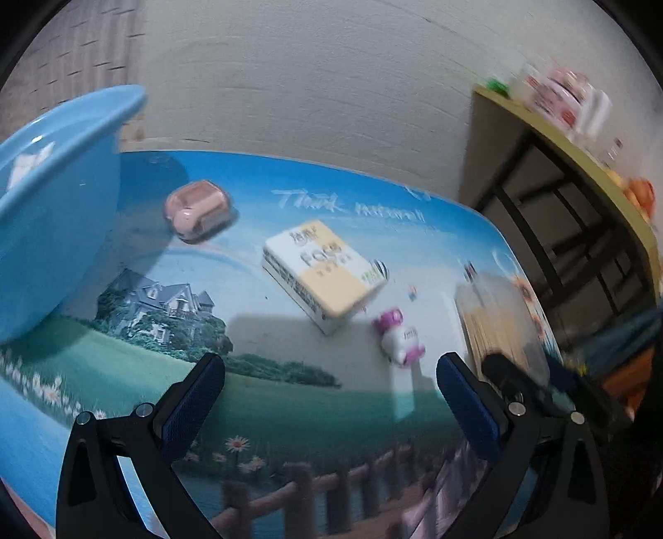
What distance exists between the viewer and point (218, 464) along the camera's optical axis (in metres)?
0.085

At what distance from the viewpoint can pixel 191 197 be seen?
0.144 meters

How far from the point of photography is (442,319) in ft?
0.570

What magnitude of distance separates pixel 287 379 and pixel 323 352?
2.5 centimetres

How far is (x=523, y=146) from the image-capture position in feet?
1.543

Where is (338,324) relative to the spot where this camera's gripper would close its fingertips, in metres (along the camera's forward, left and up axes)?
(0.008, -0.004, 0.011)

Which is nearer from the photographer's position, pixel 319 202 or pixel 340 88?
pixel 319 202

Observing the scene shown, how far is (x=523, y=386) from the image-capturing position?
0.100 metres

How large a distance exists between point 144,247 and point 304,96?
58.0 centimetres

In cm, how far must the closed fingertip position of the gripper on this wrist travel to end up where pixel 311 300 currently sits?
2.7

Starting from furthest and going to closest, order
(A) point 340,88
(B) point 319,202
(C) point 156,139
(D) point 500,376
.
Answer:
(C) point 156,139, (A) point 340,88, (B) point 319,202, (D) point 500,376

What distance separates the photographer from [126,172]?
0.184 metres

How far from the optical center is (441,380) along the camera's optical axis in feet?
0.338

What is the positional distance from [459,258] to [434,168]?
0.589 meters

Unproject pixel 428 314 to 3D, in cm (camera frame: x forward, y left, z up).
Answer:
(17.3, -7.0, -2.4)

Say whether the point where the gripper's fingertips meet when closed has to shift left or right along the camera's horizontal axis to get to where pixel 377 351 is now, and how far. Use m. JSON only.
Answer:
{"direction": "right", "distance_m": 0.028}

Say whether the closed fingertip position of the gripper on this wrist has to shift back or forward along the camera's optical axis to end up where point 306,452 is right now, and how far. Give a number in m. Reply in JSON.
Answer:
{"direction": "back", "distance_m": 0.031}

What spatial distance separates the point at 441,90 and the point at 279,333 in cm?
70.3

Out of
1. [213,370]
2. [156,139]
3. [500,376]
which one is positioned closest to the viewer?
[213,370]

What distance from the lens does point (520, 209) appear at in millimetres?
547

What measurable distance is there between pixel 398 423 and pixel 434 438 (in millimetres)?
27

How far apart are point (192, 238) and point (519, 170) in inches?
31.52

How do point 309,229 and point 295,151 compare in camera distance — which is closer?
point 309,229

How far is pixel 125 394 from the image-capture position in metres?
0.087

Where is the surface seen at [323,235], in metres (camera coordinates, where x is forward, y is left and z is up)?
(0.160, 0.005, 0.029)

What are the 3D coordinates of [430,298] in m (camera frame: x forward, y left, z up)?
(0.184, -0.076, -0.013)
